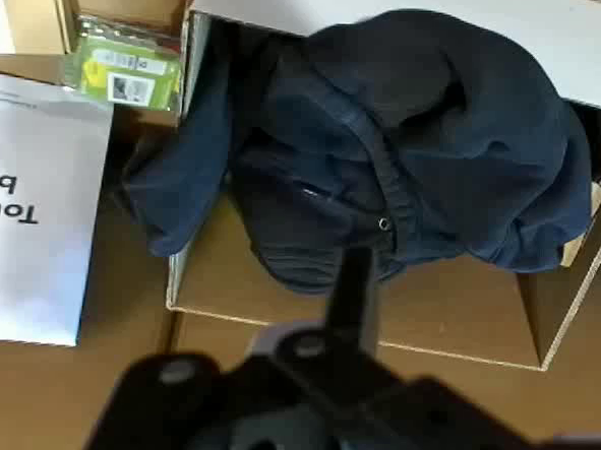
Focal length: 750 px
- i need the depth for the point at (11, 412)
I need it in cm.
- Along the camera's viewing axis, the point at (11, 412) is 69.4 centimetres out.
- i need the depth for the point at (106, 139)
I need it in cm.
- Along the camera's viewing axis, the point at (106, 139) is 85.3 centimetres out.
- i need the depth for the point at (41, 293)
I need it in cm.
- Along the camera's viewing axis, the point at (41, 293) is 74.1 centimetres out.
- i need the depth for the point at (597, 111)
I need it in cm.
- Along the camera's viewing axis, the point at (597, 111) is 67.4 centimetres out.
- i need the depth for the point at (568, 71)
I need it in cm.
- Along the camera's viewing axis, the point at (568, 71) is 60.6 centimetres out.
